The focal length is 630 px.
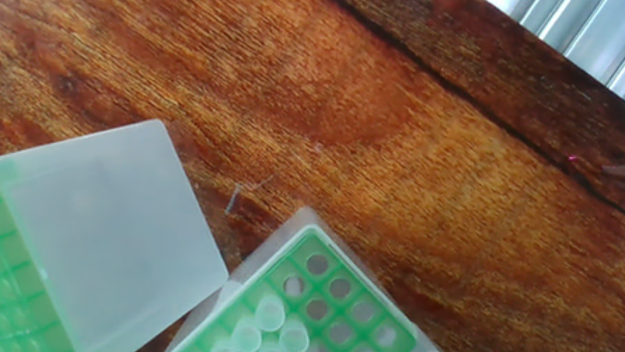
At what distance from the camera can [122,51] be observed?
448 mm

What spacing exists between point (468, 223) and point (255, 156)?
16.3 cm

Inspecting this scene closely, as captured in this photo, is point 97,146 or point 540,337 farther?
point 540,337

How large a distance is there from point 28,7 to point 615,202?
44.3 centimetres

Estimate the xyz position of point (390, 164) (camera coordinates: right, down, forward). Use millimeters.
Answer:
(56, -8, 461)

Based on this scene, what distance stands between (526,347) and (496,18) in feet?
0.789

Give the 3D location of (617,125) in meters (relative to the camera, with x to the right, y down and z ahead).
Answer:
(0.219, -0.036, 0.465)

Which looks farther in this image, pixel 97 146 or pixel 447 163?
pixel 447 163

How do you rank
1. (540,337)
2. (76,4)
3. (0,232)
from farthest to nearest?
(540,337) > (76,4) > (0,232)

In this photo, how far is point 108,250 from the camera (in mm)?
352

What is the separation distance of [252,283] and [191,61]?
0.190 meters

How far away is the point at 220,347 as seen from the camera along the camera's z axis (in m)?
0.330

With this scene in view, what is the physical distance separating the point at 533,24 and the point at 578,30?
1.27 inches

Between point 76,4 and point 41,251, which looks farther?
point 76,4

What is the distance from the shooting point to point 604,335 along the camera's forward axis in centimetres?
47.7

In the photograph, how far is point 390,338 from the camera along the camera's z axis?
334 millimetres

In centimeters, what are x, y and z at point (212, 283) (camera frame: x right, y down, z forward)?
(-6.5, 7.0, 40.9)

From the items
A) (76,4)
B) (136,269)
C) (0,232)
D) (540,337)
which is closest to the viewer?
(0,232)

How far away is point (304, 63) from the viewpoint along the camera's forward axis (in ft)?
1.489

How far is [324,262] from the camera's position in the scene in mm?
331

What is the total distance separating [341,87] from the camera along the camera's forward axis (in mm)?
456

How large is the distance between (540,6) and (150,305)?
33.5 centimetres

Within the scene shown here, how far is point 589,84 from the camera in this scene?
462 millimetres
